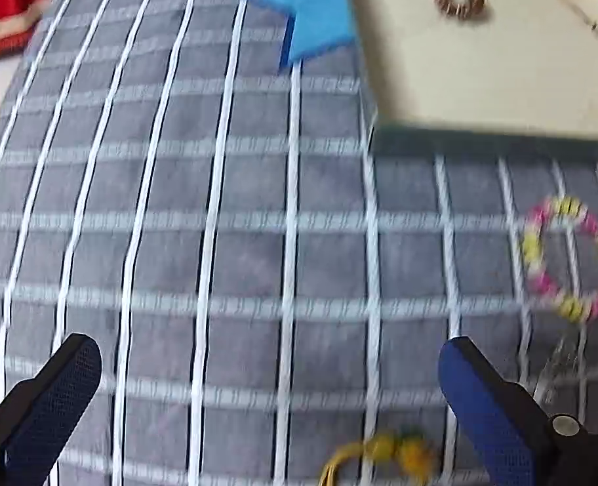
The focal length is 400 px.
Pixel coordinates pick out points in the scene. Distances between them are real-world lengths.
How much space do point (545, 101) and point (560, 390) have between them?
174mm

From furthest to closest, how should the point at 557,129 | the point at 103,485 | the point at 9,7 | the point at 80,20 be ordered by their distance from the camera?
the point at 9,7, the point at 80,20, the point at 557,129, the point at 103,485

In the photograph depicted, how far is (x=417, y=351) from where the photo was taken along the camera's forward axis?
0.18 meters

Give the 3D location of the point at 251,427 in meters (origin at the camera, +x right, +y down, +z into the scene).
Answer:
(-0.020, 0.083, 0.168)

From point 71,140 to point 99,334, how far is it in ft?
0.40

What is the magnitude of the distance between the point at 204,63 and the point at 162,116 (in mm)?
46

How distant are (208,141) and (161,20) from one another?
4.66 inches

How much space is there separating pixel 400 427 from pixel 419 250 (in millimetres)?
85

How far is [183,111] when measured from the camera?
0.717ft

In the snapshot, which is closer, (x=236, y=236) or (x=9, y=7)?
(x=236, y=236)

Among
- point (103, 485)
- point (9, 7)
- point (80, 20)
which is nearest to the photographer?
point (103, 485)

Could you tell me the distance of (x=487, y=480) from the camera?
0.515 ft

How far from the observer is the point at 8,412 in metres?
0.06

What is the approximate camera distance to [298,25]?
0.784 ft

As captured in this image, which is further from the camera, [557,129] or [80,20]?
[80,20]

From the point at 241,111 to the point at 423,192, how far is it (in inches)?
4.30

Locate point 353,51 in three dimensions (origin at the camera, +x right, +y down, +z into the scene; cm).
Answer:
(3.6, -11.9, 23.2)

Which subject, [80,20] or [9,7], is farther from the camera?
[9,7]

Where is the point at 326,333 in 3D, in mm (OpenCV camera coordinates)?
(13, 41, 181)

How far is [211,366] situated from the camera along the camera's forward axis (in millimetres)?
176

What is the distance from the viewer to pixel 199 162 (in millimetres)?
208

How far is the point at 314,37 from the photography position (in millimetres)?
235

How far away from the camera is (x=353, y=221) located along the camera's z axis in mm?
197
